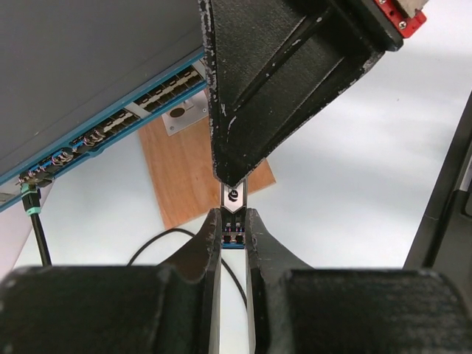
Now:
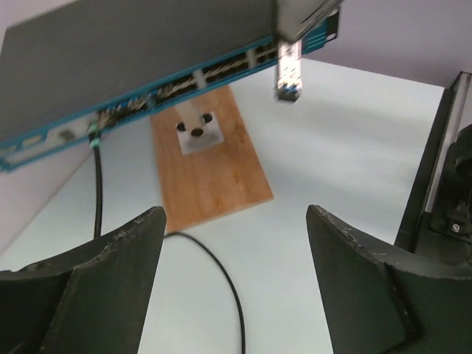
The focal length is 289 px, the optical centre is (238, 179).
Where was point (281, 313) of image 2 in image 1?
hidden
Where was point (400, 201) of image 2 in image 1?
[428, 178]
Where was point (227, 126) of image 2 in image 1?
hidden
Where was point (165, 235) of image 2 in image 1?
[162, 232]
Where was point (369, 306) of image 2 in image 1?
on the gripper
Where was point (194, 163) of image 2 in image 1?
[182, 144]
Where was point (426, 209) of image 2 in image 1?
[461, 187]
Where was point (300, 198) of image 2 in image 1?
[306, 179]
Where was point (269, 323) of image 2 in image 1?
hidden
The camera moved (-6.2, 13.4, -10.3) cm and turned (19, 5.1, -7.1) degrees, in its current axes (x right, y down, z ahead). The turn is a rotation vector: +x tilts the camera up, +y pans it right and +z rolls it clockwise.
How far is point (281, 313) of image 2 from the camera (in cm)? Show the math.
Same point in image 1: hidden, so can't triangulate
Estimated depth ≈ 47.1 cm
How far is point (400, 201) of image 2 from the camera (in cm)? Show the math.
Same point in image 1: (428, 178)
Lens distortion: small
Without the rotation = (428, 178) rotated by (-19, -5.1, 7.1) degrees = (397, 298)
Shift in y = 298 − 201 = 97 px
Pixels from centre = 298 − 179 = 119 px
Depth = (focal length × move down − pixels from centre × move ahead) ÷ shift = (289 × 13.4 − 119 × (-10.3)) ÷ 97 = (3872.6 − (-1225.7)) ÷ 97 = 5098.3 ÷ 97 = 52.6 cm
